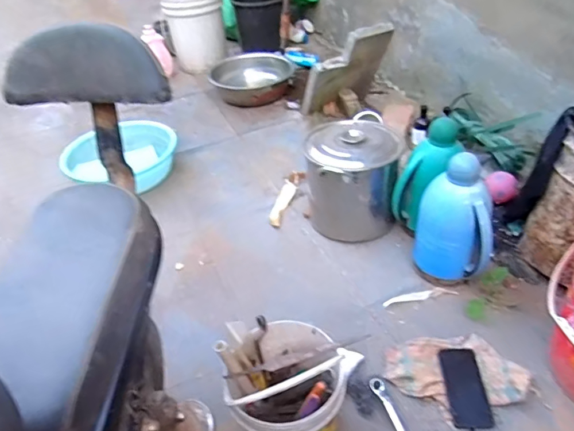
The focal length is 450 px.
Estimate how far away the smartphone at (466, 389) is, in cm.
89.5
